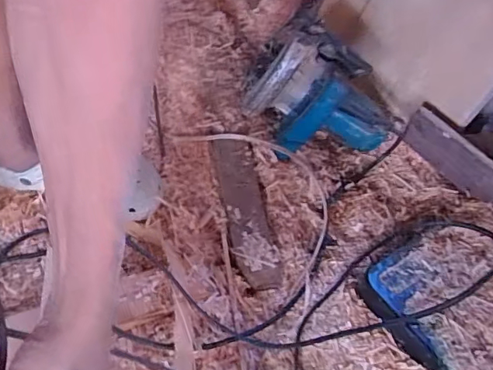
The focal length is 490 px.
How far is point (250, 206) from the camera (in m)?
0.685
